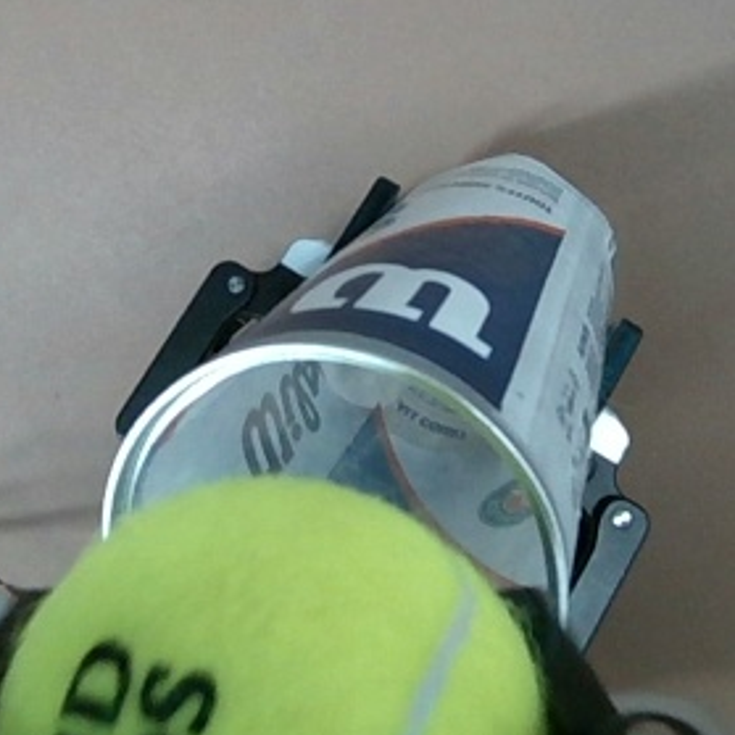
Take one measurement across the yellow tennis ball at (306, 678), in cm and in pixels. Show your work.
Physical span ~ 6.3 cm
Endpoints: (6, 678), (538, 678)
Apparent span = 538 - 6 = 532 px
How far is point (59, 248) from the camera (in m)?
0.408
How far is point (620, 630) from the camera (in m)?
0.377
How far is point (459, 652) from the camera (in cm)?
11.6
